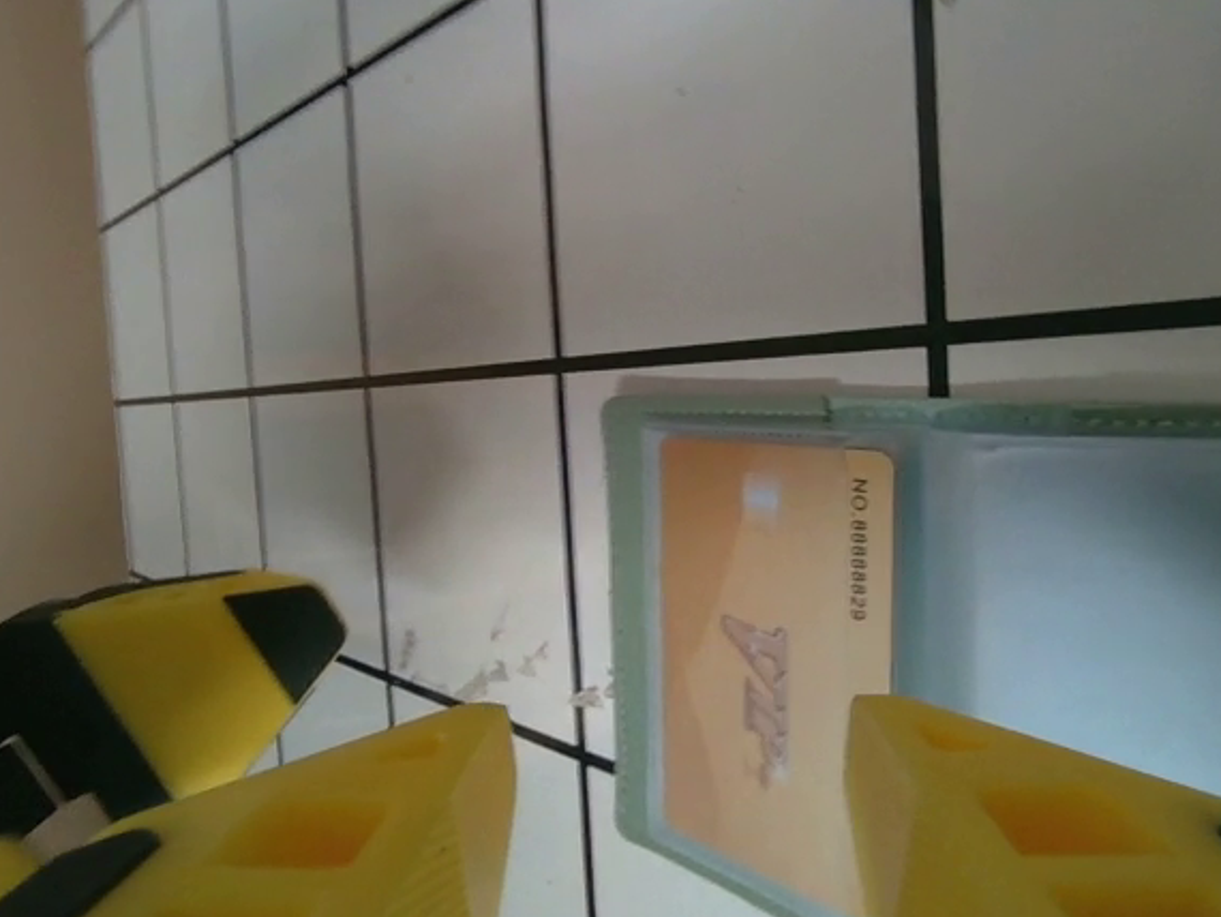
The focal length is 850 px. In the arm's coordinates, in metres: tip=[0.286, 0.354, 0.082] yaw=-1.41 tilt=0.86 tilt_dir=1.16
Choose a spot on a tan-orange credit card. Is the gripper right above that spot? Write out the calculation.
Tan-orange credit card: at (778, 538)
Going straight down, the gripper lands at: (944, 627)
Offset right in the image: about -0.032 m
Offset up in the image: about 0.010 m
Image right, in the arm's axes = (cos(yaw), sin(yaw)) = (cos(-1.41), sin(-1.41)) = (0.160, -0.987)
Image up, in the arm's axes = (-sin(yaw), cos(yaw)) = (0.987, 0.160)
Move = offset right * image right + offset up * image up = -0.032 * (0.160, -0.987) + 0.010 * (0.987, 0.160) = (0.005, 0.033) m
Goal = tip + move = (0.286, 0.354) + (0.005, 0.033) = (0.291, 0.387) m
Length of the move = sqrt(0.005^2 + 0.033^2) = 0.033 m
Lined up (within 0.02 m)? 0.033 >= 0.02, so no
